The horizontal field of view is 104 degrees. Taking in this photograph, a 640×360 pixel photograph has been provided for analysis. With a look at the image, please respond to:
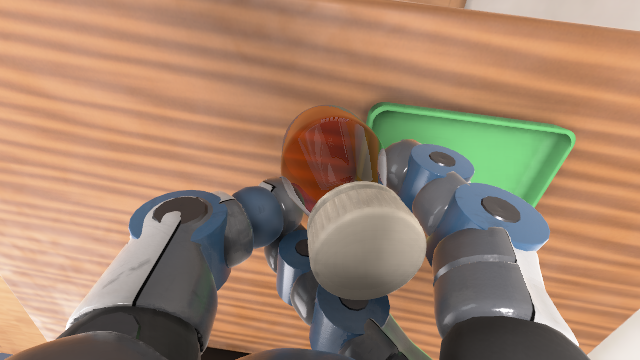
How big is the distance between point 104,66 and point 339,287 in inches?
8.76

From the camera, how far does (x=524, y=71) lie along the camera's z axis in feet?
0.52

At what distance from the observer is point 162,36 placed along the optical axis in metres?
0.17

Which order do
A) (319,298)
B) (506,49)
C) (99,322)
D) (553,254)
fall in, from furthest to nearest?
1. (553,254)
2. (506,49)
3. (319,298)
4. (99,322)

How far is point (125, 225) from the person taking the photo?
0.25 meters

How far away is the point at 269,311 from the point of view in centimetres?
29.4

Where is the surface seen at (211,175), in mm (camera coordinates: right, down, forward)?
(-91, -4, 213)

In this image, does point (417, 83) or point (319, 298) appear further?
point (417, 83)

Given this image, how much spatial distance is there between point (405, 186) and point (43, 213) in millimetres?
344

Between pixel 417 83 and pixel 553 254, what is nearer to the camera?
pixel 417 83

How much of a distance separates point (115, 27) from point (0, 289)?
285.0 cm

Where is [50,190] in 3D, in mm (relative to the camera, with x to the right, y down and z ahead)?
(-250, 10, 235)

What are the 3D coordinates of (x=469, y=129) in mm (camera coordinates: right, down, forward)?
(103, -35, 175)

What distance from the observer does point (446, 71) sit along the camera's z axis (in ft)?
0.53

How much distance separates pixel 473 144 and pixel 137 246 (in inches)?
7.77

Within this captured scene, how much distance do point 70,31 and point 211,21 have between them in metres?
0.10

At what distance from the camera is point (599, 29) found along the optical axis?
14.7 centimetres

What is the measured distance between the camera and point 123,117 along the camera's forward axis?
0.20 metres

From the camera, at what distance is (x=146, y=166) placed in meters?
0.21

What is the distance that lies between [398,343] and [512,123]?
15.2 centimetres

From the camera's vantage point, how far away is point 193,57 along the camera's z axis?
17.0 cm

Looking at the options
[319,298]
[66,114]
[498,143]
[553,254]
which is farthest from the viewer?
[553,254]

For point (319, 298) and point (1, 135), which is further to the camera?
point (1, 135)
